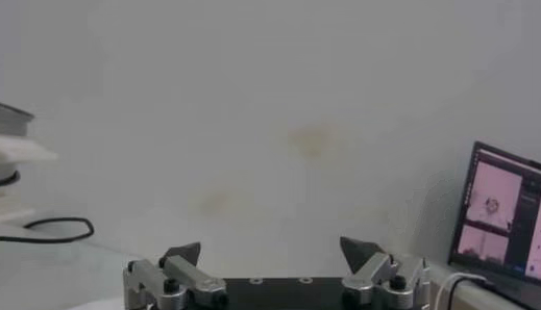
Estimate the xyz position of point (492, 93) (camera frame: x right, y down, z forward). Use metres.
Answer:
(0.497, -0.138, 0.789)

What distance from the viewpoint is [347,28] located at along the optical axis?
72.5 centimetres

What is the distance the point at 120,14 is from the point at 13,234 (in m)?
0.448

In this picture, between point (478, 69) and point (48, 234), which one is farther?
point (478, 69)

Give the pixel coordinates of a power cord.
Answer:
[49, 240]

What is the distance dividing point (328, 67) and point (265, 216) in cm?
33.4

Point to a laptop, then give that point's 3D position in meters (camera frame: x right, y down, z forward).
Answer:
[524,218], at (0.523, 0.132, 0.716)

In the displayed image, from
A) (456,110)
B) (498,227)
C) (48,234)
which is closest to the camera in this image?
(48,234)

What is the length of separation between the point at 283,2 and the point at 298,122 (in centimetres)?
24.3

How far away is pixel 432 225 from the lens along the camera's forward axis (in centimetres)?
76.8

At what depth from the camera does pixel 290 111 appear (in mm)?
704

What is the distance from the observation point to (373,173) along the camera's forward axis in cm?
73.8

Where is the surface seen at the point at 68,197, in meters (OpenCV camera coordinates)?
(-0.383, 0.080, 0.628)

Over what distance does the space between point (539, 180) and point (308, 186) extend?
0.489 m

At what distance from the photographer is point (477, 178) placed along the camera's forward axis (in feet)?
2.302

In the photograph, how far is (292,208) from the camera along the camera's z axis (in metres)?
0.706

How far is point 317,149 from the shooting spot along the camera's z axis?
2.345 ft

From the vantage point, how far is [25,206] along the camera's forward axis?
0.334m

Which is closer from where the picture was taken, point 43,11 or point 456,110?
point 43,11
